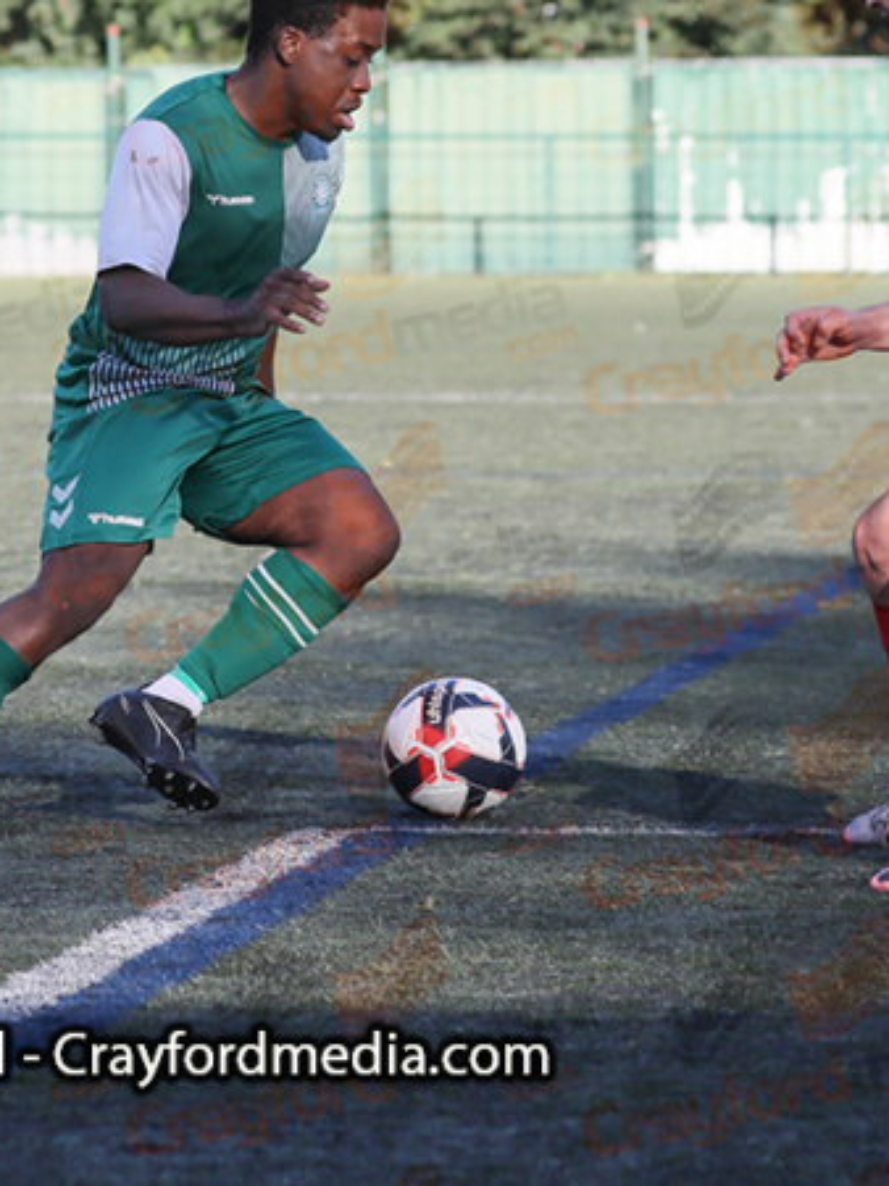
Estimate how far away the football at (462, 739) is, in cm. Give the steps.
Opposite edges: (382, 747), (526, 747)
Actual size ≈ 26.7 cm
Size in the image = 526 - 382 = 144 px
Focal length ≈ 6680 px
Distance from the camera = focal length * actual size / size in the image = 6680 * 26.7 / 144 = 1238.6 cm
